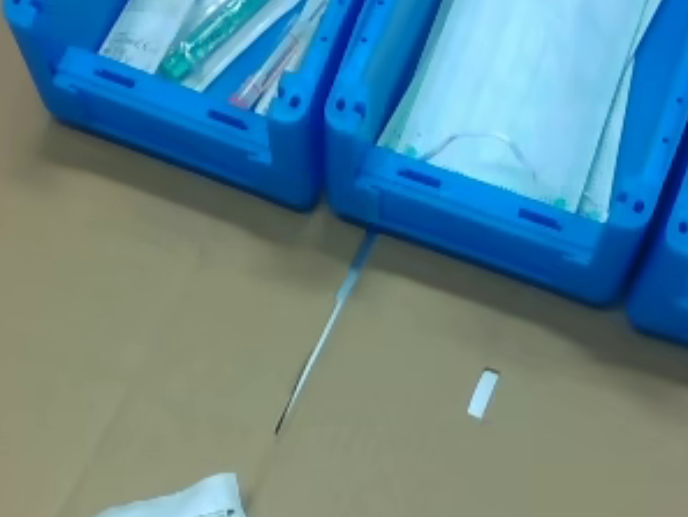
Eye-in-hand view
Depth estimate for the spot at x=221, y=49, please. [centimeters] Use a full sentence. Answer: The spot at x=221, y=49 has a depth from the camera of 75.6 cm.
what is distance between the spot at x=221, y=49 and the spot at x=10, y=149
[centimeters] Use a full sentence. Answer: distance from the spot at x=221, y=49 to the spot at x=10, y=149 is roughly 12.1 cm
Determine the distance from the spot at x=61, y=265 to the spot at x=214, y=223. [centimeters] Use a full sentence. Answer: The 3D distance between the spot at x=61, y=265 and the spot at x=214, y=223 comes to 7.9 cm.
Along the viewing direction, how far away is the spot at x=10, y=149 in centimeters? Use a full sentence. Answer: The spot at x=10, y=149 is at a depth of 74.1 cm.
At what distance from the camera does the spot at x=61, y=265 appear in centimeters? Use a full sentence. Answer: In this image, the depth of the spot at x=61, y=265 is roughly 70.6 cm.
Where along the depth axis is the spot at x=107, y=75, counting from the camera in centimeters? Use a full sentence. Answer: The spot at x=107, y=75 is at a depth of 69.7 cm.
